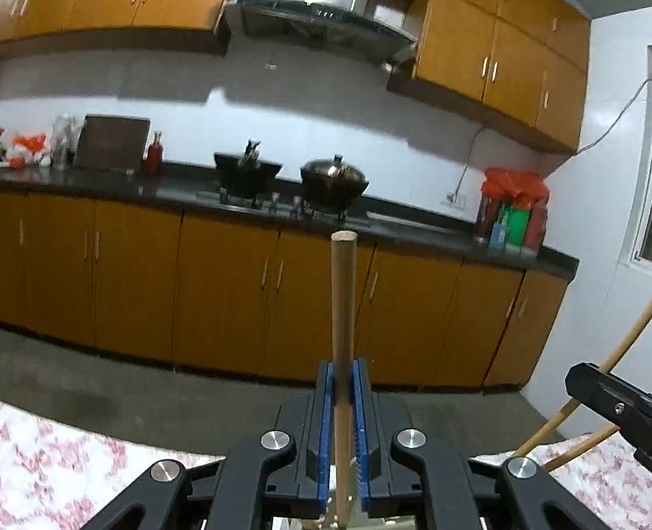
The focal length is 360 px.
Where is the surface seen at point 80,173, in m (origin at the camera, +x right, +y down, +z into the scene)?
(-1.224, -0.466, 1.423)

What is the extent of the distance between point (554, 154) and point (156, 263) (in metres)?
2.312

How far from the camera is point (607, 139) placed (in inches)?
56.39

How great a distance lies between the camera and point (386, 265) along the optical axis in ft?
4.773

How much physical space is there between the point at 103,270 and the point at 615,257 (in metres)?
2.378

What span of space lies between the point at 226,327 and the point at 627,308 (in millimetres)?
1863

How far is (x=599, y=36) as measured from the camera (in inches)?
54.62

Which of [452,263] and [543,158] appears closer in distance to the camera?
[452,263]

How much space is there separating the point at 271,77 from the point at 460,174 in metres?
1.218

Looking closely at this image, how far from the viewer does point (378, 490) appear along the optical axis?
0.212ft

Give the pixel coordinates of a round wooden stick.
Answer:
(344,309)

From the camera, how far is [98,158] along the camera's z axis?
1573 mm

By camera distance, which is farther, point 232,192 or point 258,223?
point 232,192

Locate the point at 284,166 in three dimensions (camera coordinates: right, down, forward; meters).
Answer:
(-0.223, -0.519, 1.830)

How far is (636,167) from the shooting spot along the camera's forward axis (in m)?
1.249

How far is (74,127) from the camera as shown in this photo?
1.475 m

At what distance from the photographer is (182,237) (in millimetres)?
1288

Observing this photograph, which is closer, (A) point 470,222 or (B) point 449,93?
(B) point 449,93
